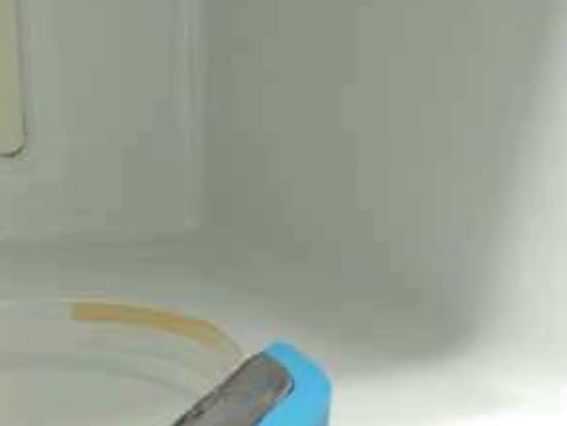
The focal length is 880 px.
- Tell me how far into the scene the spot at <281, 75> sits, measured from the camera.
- 32.8 centimetres
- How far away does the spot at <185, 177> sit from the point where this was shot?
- 37.3 centimetres
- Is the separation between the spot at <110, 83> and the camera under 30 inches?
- yes
